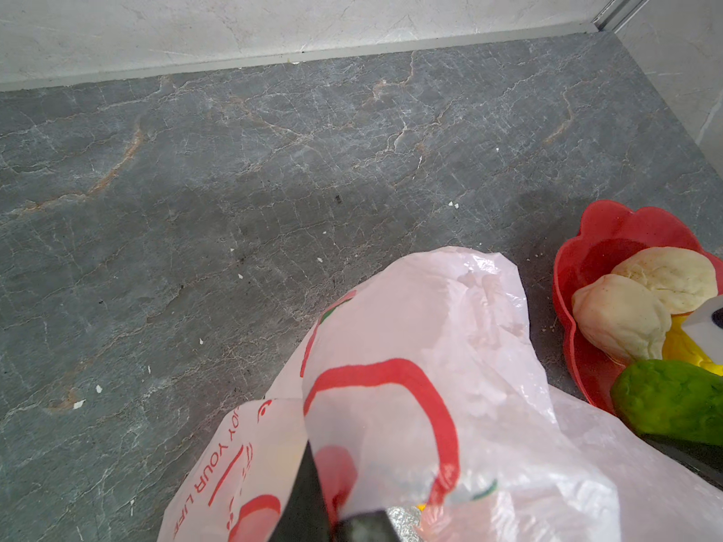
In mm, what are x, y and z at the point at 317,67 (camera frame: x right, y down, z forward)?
(-53, -226, 348)

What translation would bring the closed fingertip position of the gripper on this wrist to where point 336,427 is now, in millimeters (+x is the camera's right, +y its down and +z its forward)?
(3, -14, -26)

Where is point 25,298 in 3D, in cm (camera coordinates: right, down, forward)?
(-25.4, 2.0, 20.8)

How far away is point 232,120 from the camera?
0.297 m

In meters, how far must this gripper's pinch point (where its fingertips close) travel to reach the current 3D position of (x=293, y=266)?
0.194

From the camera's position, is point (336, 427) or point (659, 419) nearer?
point (336, 427)

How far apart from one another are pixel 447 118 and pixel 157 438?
1.390 ft

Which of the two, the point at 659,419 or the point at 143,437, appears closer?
the point at 143,437

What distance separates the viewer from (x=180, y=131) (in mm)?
278

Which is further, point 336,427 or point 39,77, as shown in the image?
point 39,77

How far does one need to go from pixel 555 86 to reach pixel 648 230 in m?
0.238

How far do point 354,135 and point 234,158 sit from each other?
0.132 metres

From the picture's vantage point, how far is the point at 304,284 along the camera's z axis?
0.897 feet

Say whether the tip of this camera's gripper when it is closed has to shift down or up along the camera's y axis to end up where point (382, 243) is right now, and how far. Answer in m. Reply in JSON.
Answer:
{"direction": "up", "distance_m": 0.073}

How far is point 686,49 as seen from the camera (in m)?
0.533

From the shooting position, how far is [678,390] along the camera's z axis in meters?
0.262

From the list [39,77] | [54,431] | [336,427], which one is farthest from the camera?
[39,77]

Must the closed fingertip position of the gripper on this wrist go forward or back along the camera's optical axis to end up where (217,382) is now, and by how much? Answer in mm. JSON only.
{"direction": "forward", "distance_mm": 136}

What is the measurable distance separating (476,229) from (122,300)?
0.345m

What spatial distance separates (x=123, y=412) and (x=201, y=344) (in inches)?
2.56

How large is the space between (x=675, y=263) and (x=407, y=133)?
0.291 metres

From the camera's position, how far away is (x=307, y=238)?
11.26 inches

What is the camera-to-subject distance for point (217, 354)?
0.237m

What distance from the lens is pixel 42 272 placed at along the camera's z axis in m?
0.215

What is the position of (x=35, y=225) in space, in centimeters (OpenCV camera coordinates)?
(-26.5, -3.5, 22.2)

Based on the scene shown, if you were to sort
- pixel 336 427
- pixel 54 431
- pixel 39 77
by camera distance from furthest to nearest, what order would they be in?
pixel 39 77
pixel 54 431
pixel 336 427

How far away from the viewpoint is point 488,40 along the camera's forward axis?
454mm
